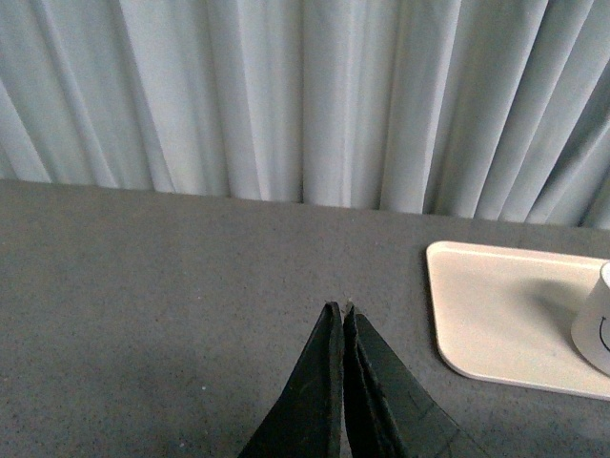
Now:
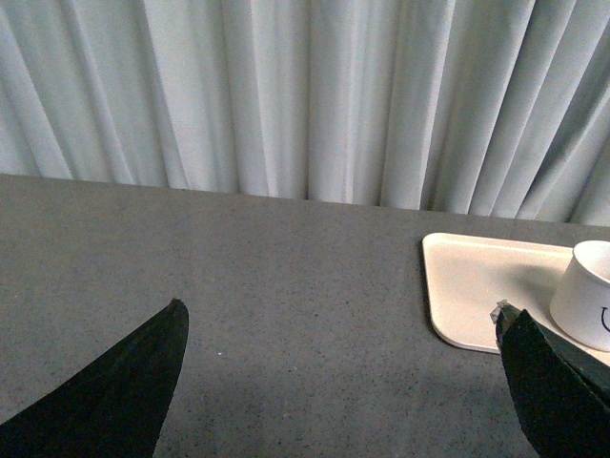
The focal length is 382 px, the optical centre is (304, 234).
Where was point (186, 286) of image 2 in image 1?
[169, 307]
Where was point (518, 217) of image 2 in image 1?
[528, 220]
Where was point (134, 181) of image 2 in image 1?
[117, 184]
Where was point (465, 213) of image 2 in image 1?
[471, 216]
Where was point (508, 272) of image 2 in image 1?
[522, 288]
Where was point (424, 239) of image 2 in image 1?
[428, 248]
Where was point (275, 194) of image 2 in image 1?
[268, 195]
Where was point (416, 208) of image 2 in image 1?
[419, 212]
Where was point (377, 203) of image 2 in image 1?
[377, 205]
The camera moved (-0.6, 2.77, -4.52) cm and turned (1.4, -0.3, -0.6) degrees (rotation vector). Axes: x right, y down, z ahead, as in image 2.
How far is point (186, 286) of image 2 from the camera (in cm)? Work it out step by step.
Same point in image 1: (169, 307)
Lens distortion: small
With the camera's turn undone = (169, 307) rotated by (-1.4, 0.3, 0.6) degrees = (170, 315)
Shift in y = 315 - 286 = 29 px
Pixels from centre = 315 - 234 = 81 px
Depth = (focal length * move down - pixels from centre * move ahead) / shift = (382 * 2.77 - 81 * (-4.52)) / 29 = (1058.14 - (-366.12)) / 29 = 1424.26 / 29 = 49.1 cm
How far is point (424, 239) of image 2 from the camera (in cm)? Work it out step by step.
Same point in image 1: (428, 248)
Lens distortion: small
With the camera's turn undone = (428, 248) rotated by (-1.4, 0.3, 0.6) degrees = (430, 259)
Shift in y = 259 - 239 = 20 px
Pixels from centre = 259 - 234 = 25 px
Depth = (focal length * move down - pixels from centre * move ahead) / shift = (382 * 2.77 - 25 * (-4.52)) / 20 = (1058.14 - (-113)) / 20 = 1171.14 / 20 = 58.6 cm
